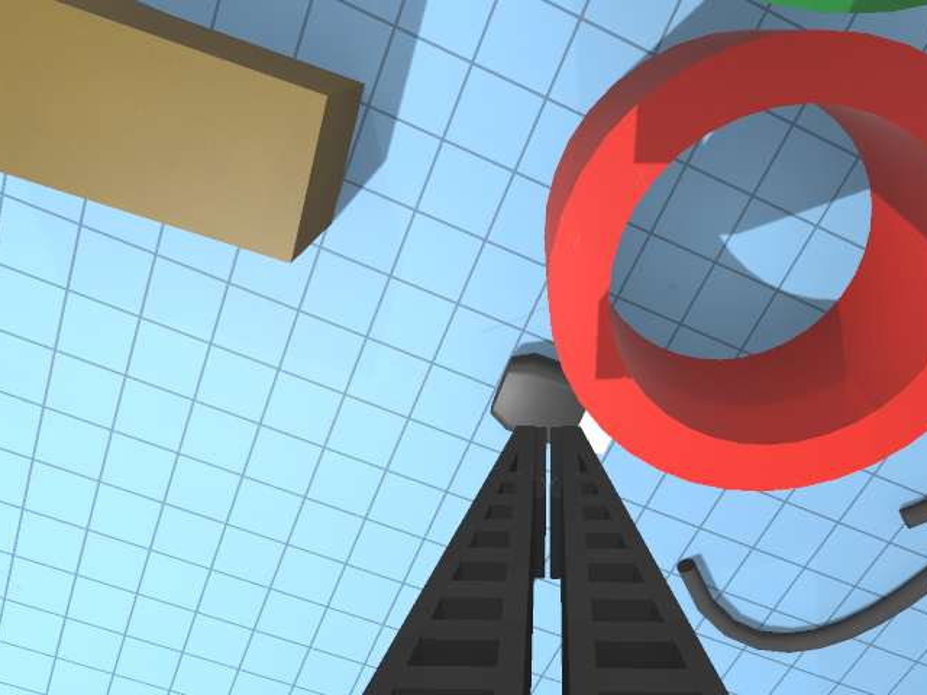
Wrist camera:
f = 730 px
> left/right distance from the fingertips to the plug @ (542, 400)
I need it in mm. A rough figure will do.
left by 2 mm
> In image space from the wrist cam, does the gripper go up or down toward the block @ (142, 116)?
up
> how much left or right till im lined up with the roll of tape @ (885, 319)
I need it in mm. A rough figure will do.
right by 84 mm
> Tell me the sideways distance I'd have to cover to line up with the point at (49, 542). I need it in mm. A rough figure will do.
left by 163 mm
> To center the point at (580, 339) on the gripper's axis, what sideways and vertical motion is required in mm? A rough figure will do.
right by 7 mm, then up by 13 mm
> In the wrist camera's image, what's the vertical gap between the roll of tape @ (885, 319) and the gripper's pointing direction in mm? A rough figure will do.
up by 8 mm
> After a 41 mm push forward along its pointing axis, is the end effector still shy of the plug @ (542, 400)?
yes
